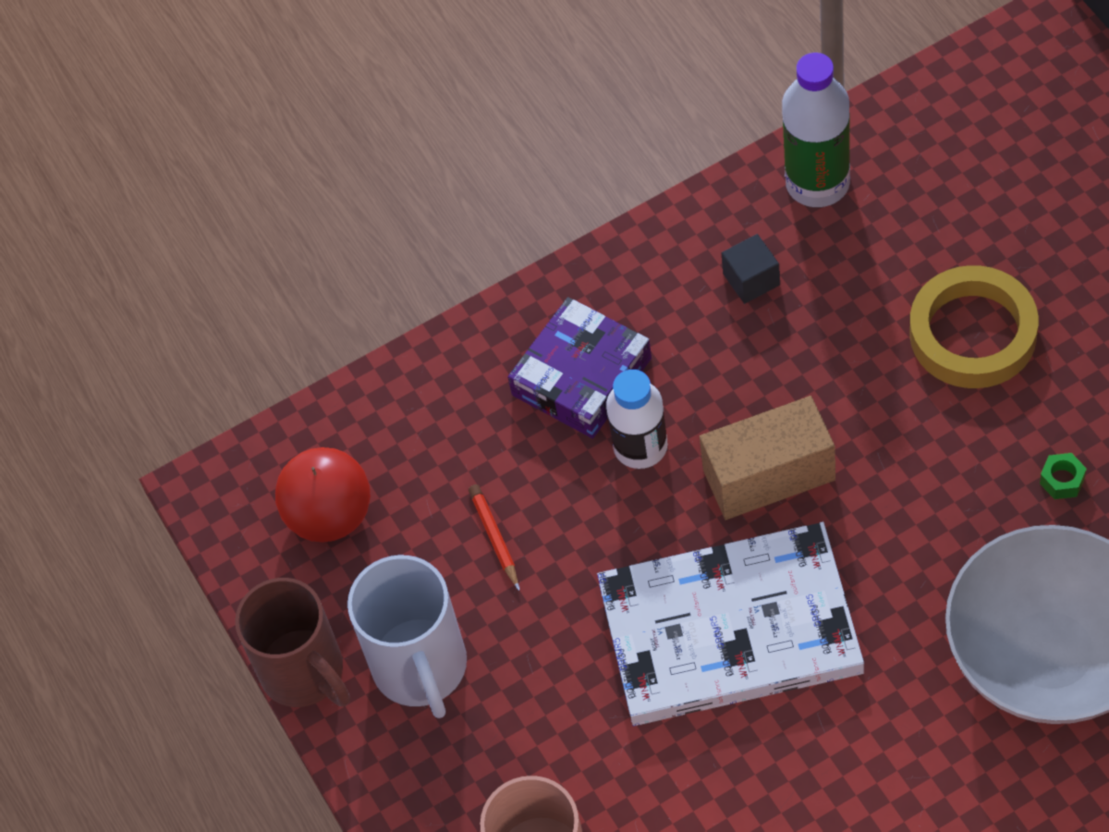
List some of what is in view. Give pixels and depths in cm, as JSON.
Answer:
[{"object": "bowl", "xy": [1036, 623], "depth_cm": 217.4}, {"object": "box", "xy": [768, 458], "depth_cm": 220.7}]

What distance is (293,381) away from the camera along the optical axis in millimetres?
3414

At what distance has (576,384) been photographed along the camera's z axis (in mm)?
2290

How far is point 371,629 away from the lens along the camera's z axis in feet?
7.19

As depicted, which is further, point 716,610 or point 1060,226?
point 1060,226

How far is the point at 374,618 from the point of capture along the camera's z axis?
2.19m

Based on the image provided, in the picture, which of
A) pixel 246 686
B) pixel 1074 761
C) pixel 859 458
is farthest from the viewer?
pixel 246 686

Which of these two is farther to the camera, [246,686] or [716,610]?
[246,686]

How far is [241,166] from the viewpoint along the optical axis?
358.4 cm

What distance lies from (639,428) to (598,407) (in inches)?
2.55

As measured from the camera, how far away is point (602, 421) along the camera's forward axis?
7.542 feet

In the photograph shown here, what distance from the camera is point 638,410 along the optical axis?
2.21m

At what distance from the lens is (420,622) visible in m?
2.23

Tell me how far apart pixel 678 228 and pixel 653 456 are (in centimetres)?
23.5

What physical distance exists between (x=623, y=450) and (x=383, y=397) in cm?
22.2

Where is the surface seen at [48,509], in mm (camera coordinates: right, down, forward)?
(-621, 115, 3358)

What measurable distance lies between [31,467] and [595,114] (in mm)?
856

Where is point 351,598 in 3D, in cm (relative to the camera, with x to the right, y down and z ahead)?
(-15.7, 14.1, 212.0)
